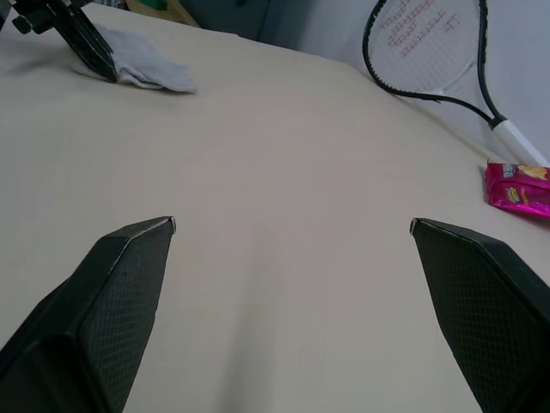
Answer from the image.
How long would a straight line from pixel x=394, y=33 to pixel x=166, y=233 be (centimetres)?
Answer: I'd say 89.1 cm.
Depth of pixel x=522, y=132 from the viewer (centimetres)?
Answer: 60.2 cm, roughly.
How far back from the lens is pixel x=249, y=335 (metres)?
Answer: Approximately 0.180 m.
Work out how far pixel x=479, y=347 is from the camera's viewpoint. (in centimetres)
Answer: The camera is 7.0 cm from pixel x=479, y=347.
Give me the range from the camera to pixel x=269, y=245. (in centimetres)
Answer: 24.0 cm or so.
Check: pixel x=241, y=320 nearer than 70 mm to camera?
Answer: no
